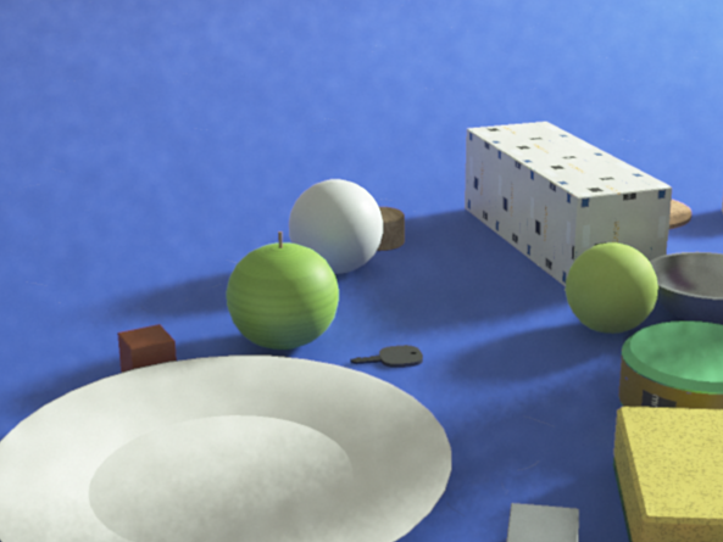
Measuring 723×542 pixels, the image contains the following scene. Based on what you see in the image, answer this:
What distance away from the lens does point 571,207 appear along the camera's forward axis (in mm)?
788

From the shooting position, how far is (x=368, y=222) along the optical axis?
810 millimetres

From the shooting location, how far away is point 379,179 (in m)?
1.058

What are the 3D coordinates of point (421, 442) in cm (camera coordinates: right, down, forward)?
(3.0, 8.5, 58.2)

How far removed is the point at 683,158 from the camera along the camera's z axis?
1112mm

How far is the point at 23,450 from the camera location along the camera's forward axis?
1.904ft

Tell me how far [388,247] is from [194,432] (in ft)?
1.000

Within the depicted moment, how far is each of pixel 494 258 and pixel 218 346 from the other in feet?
0.784

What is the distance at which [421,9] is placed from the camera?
199.4 centimetres

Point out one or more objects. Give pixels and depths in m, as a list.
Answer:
- box [561, 195]: 0.800 m
- key [394, 357]: 0.702 m
- plate [215, 475]: 0.576 m

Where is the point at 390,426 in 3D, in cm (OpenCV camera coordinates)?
(1.5, 8.0, 60.2)

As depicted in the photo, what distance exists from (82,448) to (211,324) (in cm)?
17.9

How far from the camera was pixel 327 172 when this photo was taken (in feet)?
3.547

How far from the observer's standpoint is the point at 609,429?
0.622 metres
